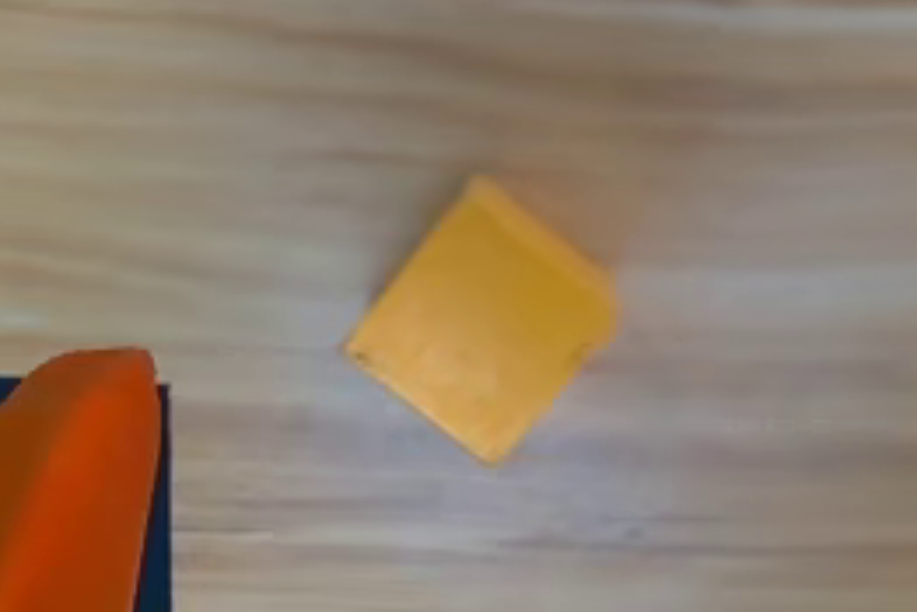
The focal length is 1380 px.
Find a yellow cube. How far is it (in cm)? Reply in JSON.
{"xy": [491, 312], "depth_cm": 28.4}
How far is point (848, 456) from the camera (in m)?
0.31
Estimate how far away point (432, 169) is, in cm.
29.7
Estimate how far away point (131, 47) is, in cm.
29.3
